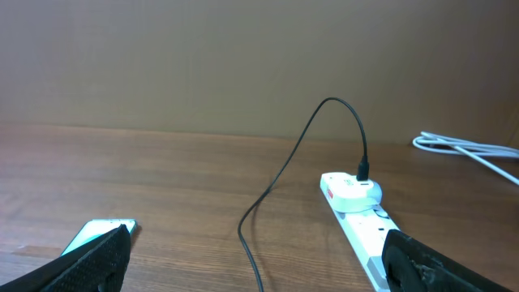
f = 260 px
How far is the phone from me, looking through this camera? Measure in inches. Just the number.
13.5
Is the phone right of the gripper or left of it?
left
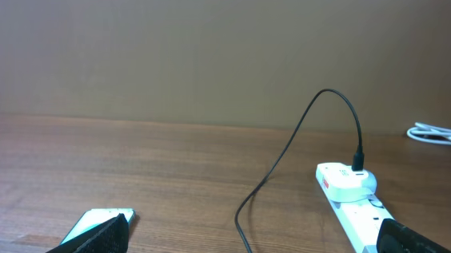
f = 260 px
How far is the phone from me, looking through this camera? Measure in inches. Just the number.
13.5
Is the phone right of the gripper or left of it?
left
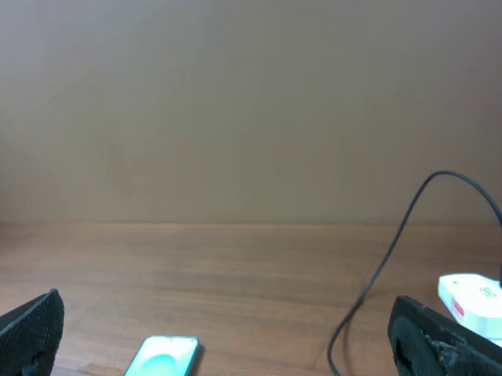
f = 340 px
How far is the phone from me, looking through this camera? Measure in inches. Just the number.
14.5
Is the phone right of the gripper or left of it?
left
